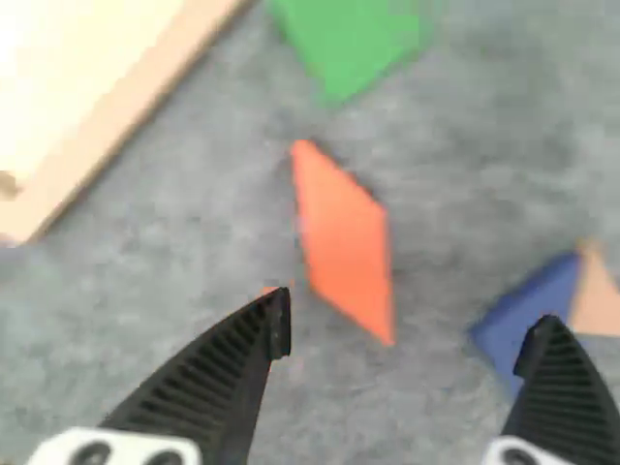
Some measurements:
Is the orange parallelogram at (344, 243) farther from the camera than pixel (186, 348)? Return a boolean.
True
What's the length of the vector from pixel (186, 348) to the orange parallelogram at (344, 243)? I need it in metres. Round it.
~0.07 metres.
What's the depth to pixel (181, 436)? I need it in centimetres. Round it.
~8 centimetres.
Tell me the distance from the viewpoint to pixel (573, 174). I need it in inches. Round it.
~6 inches.
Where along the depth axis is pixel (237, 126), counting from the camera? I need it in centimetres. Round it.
~14 centimetres.
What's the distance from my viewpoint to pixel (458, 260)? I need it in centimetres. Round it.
~16 centimetres.
